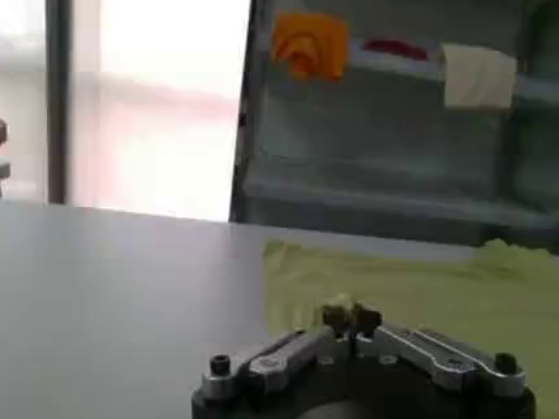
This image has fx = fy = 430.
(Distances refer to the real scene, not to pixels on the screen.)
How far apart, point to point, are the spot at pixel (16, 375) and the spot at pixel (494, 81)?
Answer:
Around 1164 millimetres
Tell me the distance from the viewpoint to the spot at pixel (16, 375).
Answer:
Around 264 millimetres
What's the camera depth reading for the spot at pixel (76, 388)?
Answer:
Around 258 millimetres
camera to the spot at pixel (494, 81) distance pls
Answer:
Around 1073 millimetres
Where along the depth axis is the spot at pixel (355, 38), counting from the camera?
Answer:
Around 1409 millimetres
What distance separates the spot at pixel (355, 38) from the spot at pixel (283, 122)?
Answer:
Around 368 millimetres
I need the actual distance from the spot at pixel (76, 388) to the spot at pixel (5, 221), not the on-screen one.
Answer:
Around 312 millimetres
